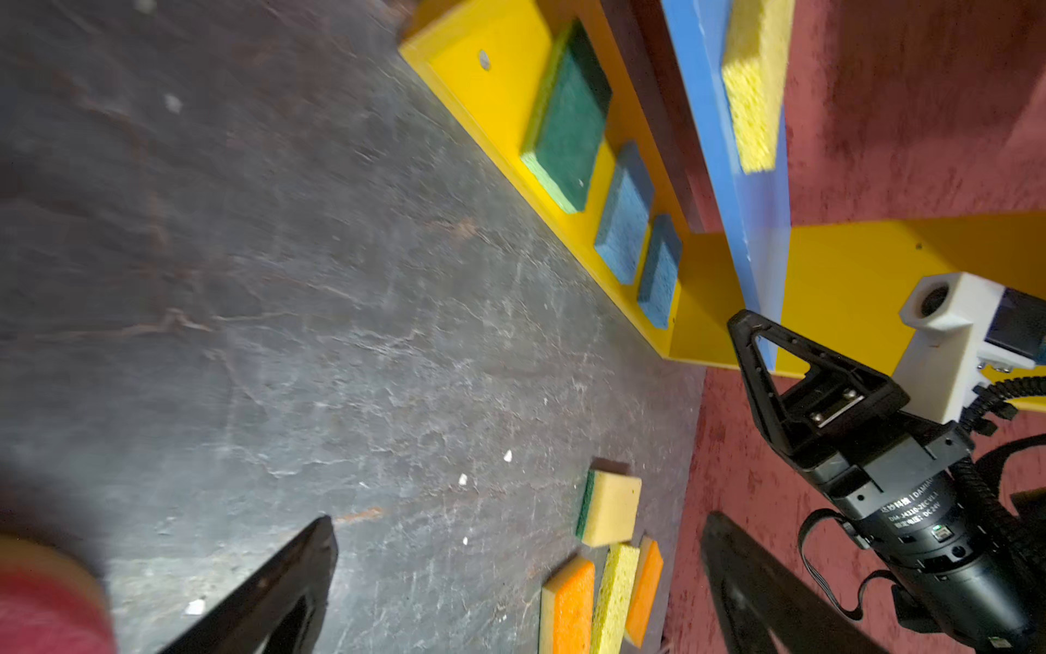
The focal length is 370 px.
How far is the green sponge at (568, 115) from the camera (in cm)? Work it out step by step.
True span ≈ 12.0 cm
Edge pixels: (549, 194), (588, 38)
Span in pixels = √((588 − 549)² + (194 − 38)²) = 161 px
Distance from the camera = focal length × true span / span in pixels = 370 × 12.0 / 161 = 27.6 cm
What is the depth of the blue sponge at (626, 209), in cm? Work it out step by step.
True span ≈ 12.6 cm
Edge pixels: (612, 271), (639, 154)
Span in pixels = √((639 − 612)² + (271 − 154)²) = 120 px
Distance from the camera = focal length × true span / span in pixels = 370 × 12.6 / 120 = 38.9 cm
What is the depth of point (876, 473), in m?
0.18
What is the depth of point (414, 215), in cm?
21.5
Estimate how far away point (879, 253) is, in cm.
45.3
